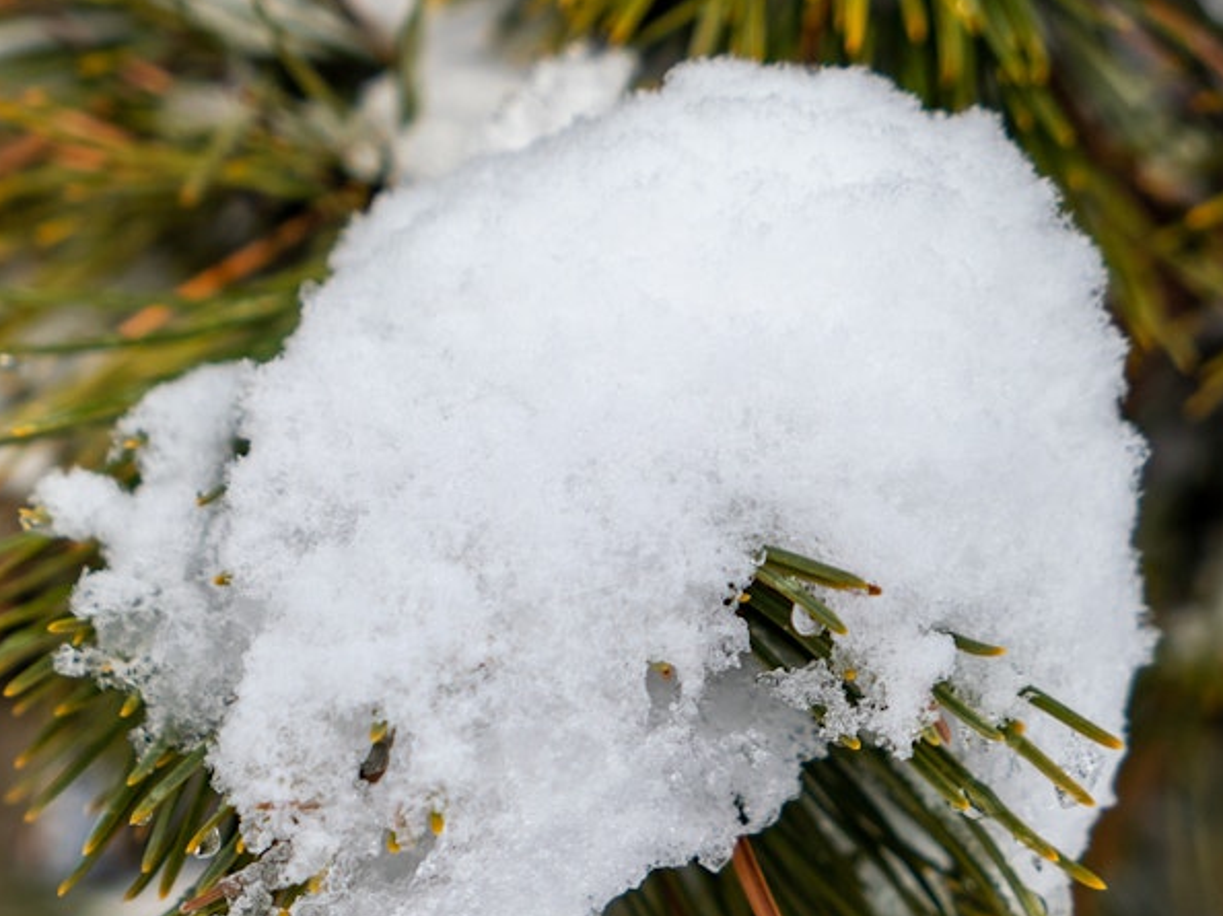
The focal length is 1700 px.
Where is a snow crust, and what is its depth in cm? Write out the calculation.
Location: (614, 515)
Opposite edges: (161, 737), (1100, 268)
Size in the image = √((1100 − 161)² + (737 − 268)²) = 1050 px
True size ≈ 8.5 cm
Depth = focal length × true size ÷ size in the image = 1700 × 8.5 ÷ 1050 = 13.8 cm
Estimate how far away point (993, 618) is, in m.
0.138
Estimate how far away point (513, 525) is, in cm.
13.6
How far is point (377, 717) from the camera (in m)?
0.133
